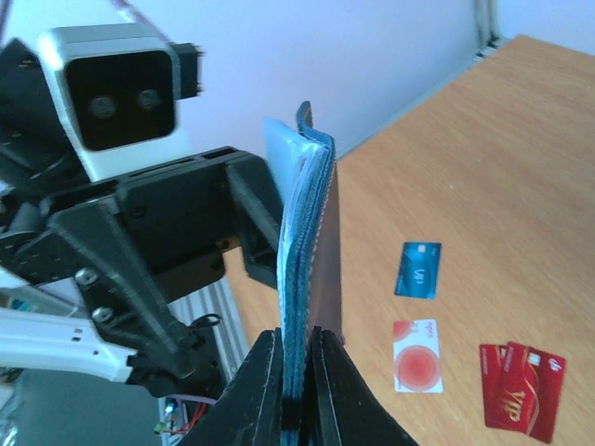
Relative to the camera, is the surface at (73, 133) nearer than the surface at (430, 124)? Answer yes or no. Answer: yes
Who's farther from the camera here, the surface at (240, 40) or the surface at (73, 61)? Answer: surface at (240, 40)
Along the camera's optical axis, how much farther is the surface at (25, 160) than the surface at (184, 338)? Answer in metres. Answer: 0.087
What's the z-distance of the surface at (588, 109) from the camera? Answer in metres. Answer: 0.520
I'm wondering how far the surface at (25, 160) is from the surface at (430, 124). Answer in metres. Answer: 0.606
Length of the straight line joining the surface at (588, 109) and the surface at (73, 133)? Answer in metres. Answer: 0.646
